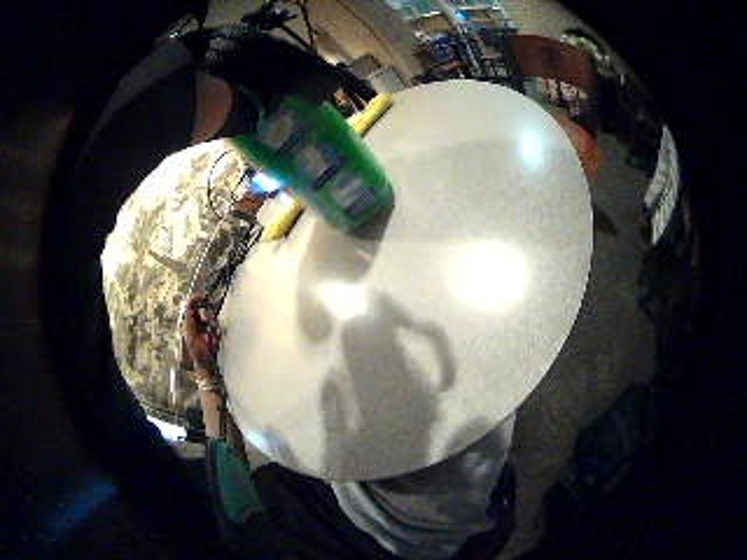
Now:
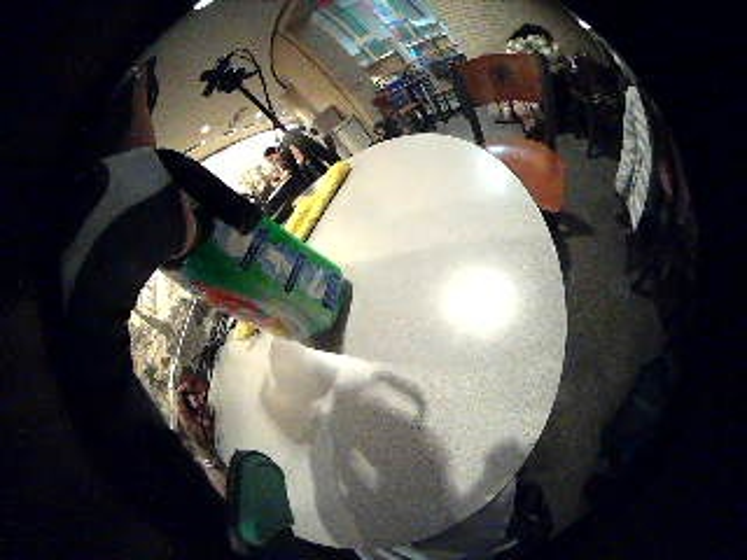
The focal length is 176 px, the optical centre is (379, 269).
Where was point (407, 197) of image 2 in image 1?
[457, 120]
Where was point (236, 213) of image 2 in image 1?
[320, 79]
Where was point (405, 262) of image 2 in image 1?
[456, 161]
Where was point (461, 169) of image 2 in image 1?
[508, 108]
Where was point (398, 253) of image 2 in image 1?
[448, 155]
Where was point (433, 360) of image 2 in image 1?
[484, 226]
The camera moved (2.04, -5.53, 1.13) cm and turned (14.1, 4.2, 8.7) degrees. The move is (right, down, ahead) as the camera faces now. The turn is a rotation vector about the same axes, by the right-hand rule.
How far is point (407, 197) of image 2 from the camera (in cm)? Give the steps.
Same point in image 1: (457, 120)
Lens distortion: too large to triangulate
Estimated depth ≈ 17.0 cm
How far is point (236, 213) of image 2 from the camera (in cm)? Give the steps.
Same point in image 1: (320, 79)
Lens distortion: too large to triangulate
Estimated depth ≈ 7.4 cm
